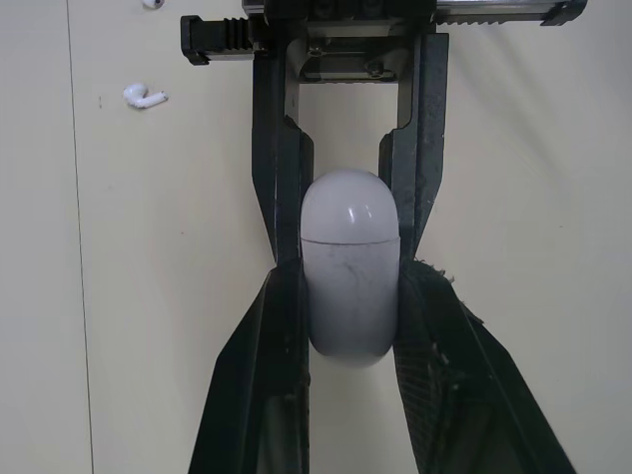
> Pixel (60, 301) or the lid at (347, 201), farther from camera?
pixel (60, 301)
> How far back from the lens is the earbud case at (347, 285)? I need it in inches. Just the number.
3.1
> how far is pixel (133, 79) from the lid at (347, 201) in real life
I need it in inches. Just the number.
11.2
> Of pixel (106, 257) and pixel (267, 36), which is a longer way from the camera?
pixel (106, 257)
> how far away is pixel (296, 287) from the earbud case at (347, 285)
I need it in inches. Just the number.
0.4
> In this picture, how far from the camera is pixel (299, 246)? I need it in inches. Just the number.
4.0
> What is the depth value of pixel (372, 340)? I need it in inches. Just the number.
3.1
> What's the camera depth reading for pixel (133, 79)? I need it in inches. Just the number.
11.6
